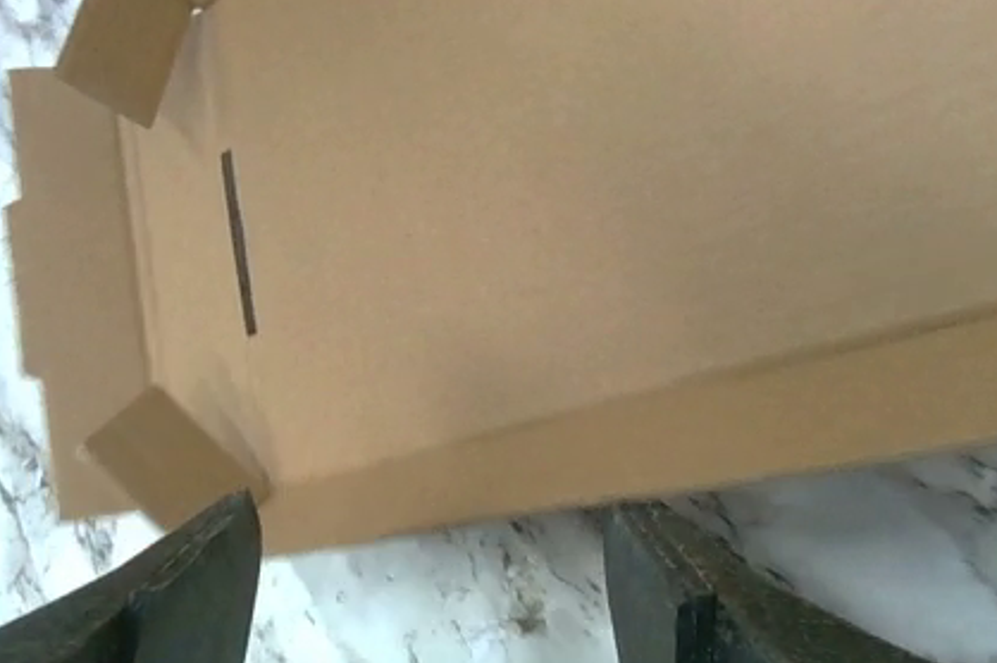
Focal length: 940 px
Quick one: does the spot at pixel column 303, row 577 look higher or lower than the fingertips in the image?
lower
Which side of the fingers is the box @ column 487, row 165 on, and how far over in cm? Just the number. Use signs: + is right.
1.1
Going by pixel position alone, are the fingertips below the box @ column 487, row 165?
yes
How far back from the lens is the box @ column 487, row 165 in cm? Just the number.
19.0
